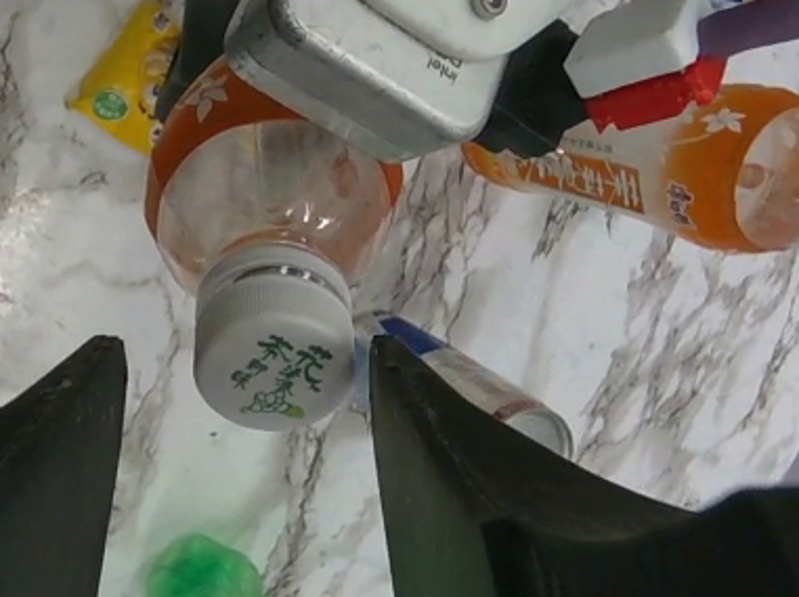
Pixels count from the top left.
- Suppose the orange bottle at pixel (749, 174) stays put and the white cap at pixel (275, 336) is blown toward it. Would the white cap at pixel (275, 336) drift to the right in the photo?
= yes
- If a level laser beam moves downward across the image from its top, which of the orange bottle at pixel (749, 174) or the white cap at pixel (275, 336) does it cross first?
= the orange bottle
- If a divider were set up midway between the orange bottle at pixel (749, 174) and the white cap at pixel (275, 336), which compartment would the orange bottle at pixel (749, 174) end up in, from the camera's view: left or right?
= right
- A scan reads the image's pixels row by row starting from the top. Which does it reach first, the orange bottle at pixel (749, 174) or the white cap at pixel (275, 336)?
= the orange bottle
